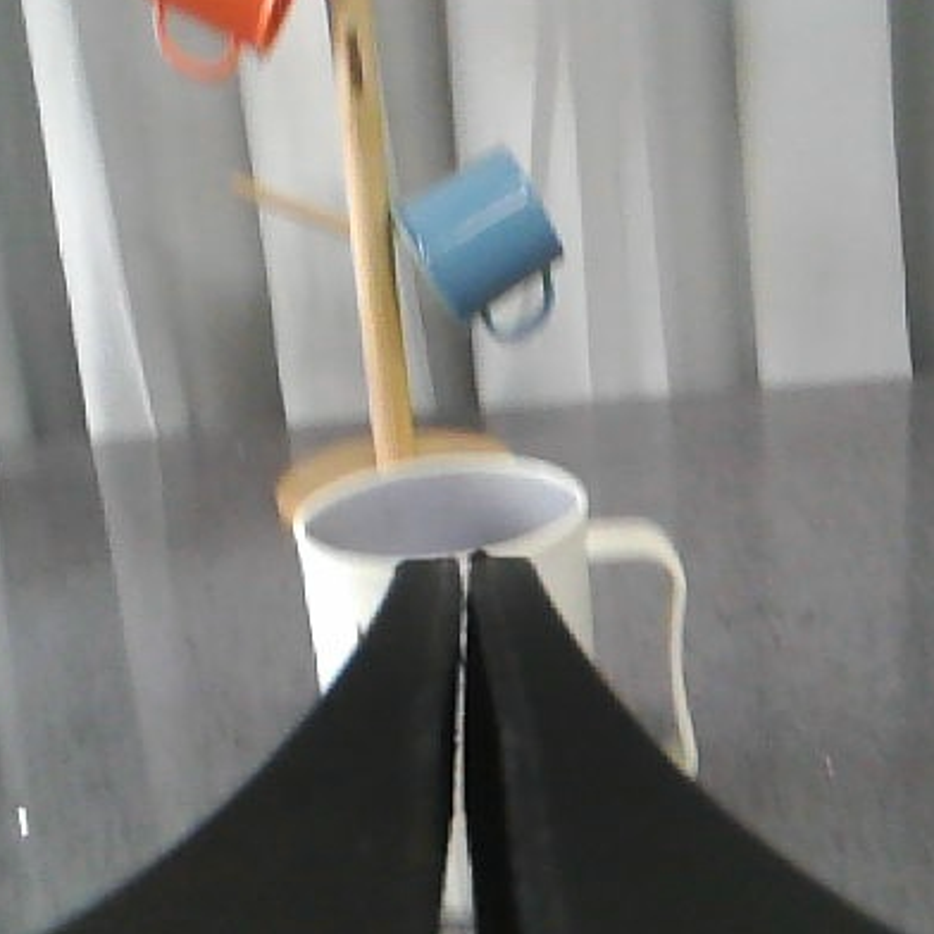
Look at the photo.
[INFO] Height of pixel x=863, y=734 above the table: 0 inches
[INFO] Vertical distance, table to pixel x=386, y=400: 2 inches
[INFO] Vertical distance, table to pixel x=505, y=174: 6 inches
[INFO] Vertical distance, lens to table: 9 inches
